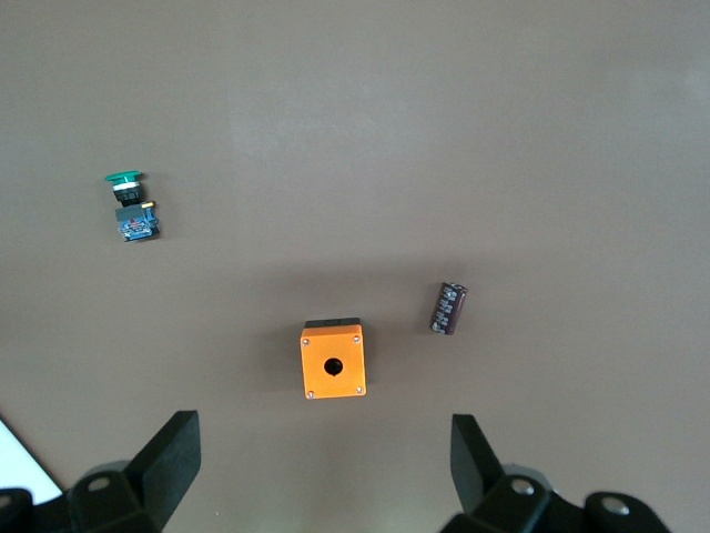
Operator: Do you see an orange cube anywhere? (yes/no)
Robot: Yes.
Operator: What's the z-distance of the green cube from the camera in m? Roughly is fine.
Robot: I don't see any green cube in this image.
